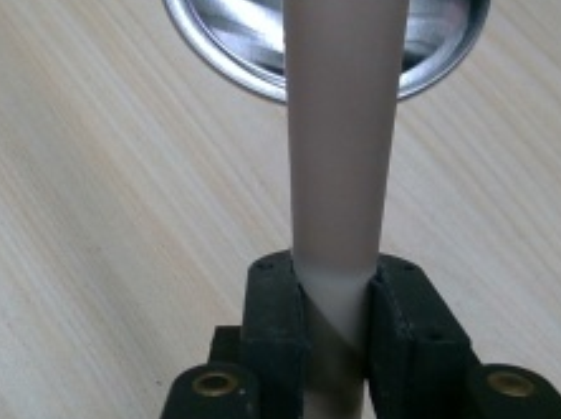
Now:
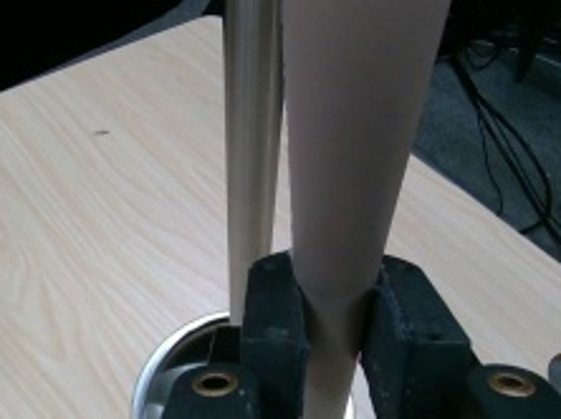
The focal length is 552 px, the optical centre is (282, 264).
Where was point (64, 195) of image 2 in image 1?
out of view
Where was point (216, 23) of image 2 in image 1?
out of view
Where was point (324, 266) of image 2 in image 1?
on the gripper
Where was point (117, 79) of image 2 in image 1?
out of view
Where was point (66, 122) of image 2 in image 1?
out of view
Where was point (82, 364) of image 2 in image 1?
out of view
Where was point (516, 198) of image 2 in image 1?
out of view
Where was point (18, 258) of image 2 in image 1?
out of view
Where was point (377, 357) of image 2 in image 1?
on the gripper
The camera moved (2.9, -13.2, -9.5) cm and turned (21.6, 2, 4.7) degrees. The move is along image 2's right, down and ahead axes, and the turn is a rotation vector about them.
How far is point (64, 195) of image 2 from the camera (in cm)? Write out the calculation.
In image 1: out of view, so can't triangulate
Estimated depth: about 46.9 cm
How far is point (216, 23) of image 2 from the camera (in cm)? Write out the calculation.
In image 1: out of view, so can't triangulate
Estimated depth: about 63.5 cm
